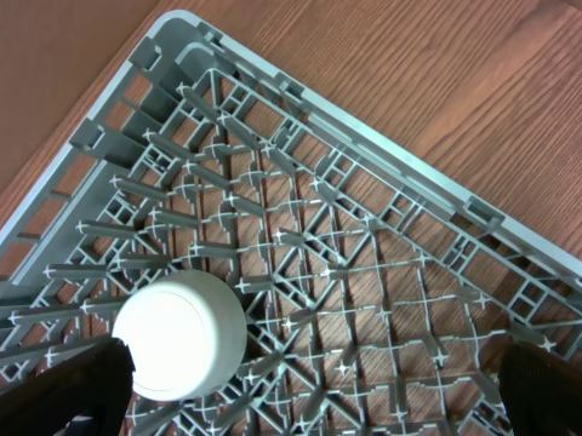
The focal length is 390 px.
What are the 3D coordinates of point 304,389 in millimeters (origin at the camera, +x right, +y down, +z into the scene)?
(14, 169, 387)

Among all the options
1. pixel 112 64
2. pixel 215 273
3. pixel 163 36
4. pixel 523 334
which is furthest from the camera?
pixel 112 64

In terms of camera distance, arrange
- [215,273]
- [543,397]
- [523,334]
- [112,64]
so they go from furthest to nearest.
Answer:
[112,64]
[215,273]
[523,334]
[543,397]

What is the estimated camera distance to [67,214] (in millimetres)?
416

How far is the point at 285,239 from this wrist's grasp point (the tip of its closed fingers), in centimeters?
29.3

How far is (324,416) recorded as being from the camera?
378mm

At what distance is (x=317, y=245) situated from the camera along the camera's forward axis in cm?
40.4

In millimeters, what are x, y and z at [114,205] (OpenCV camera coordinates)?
(-196, -14, 452)

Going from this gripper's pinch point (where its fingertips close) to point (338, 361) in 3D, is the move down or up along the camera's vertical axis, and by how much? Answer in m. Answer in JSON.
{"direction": "down", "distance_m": 0.101}

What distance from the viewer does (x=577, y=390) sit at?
2.57 inches

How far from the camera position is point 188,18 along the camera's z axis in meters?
0.366

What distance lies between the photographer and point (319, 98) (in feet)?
1.063

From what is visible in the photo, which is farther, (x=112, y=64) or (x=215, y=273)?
(x=112, y=64)

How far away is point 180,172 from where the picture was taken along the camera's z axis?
44.8 centimetres

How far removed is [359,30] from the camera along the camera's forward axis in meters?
0.433

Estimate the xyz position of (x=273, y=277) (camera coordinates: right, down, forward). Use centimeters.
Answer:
(-1.7, 6.1, 40.6)

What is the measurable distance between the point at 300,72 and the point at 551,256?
31.4cm

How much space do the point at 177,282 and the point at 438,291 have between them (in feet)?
0.785

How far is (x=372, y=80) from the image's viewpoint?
16.61 inches

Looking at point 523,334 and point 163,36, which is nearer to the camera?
point 523,334

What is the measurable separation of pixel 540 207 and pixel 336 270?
20.7 cm

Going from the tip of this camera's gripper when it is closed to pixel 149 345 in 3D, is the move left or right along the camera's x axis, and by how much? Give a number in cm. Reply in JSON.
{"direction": "left", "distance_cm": 12.3}

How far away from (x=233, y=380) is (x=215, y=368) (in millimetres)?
77

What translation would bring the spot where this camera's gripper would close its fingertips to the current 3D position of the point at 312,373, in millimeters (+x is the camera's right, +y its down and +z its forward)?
(16, 119, 292)

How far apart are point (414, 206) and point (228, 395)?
26.4 centimetres

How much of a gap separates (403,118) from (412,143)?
0.030m

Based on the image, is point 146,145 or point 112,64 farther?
point 112,64
